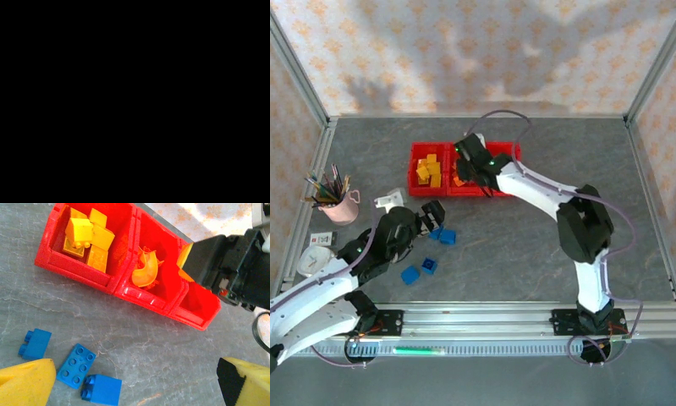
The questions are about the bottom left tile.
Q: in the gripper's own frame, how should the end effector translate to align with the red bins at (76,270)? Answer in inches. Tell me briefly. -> Correction is 3.4 in to the left and 0.5 in up.
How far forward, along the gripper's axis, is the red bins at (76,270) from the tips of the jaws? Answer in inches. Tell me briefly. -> 6.7 in ahead.
